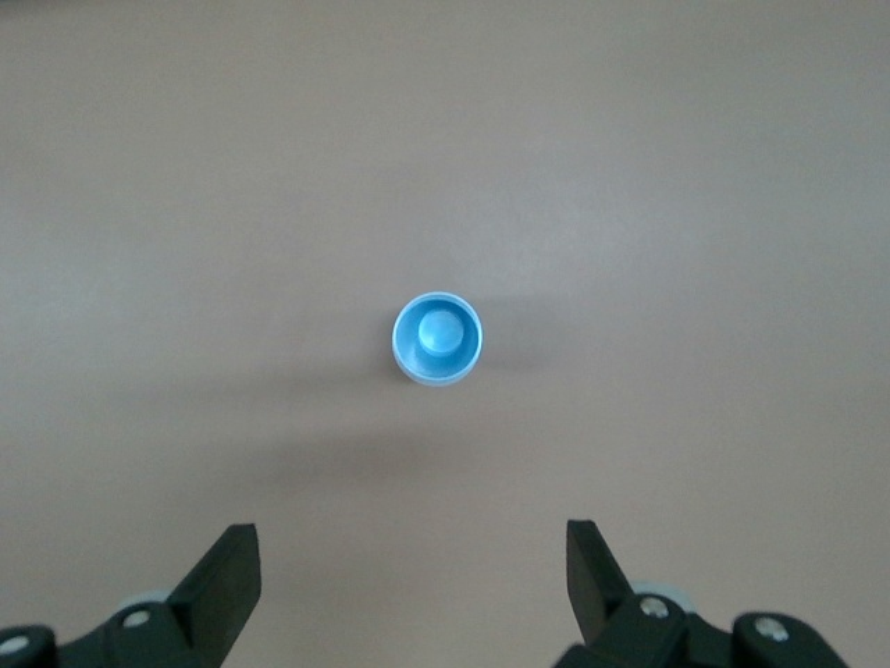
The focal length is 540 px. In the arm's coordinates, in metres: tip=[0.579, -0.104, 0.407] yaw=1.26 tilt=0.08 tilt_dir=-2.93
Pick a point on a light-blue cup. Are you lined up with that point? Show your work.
Light-blue cup: pixel (437, 333)
Going straight down, the gripper lands at: (449, 380)
Offset right in the picture: about -0.013 m
Offset up in the picture: about 0.044 m
Picture right, in the arm's axes = (cos(yaw), sin(yaw)) = (cos(1.26), sin(1.26)) = (0.306, 0.952)
Picture up, in the arm's axes = (-sin(yaw), cos(yaw)) = (-0.952, 0.306)
Move = offset right * picture right + offset up * picture up = -0.013 * (0.306, 0.952) + 0.044 * (-0.952, 0.306) = (-0.046, 0.001) m
New position = tip + move = (0.579, -0.104) + (-0.046, 0.001) = (0.533, -0.103) m
Length of the move = sqrt((-0.046)^2 + 0.001^2) = 0.046 m
Lined up (within 0.02 m)? 0.046 >= 0.02, so no
